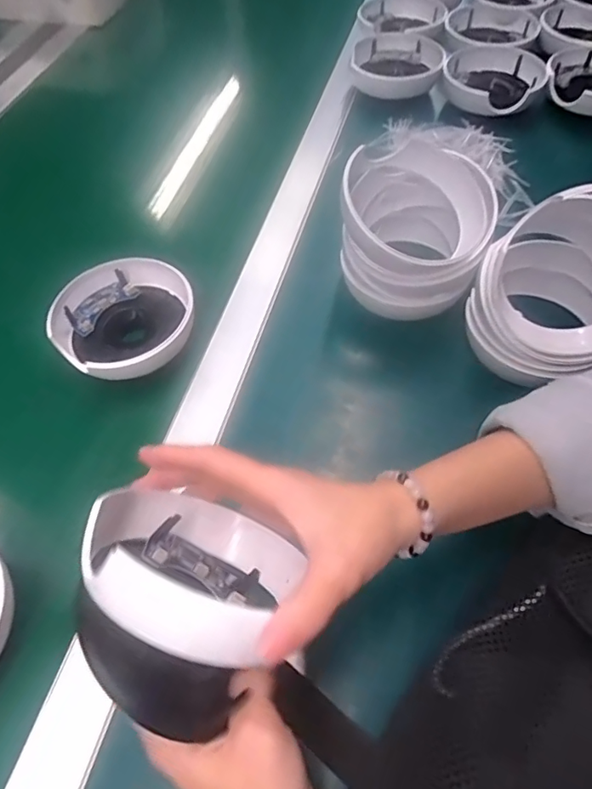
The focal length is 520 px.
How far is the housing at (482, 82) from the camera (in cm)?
63.4
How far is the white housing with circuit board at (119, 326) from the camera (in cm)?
44.8
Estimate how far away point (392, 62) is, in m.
0.653
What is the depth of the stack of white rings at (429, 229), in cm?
44.7
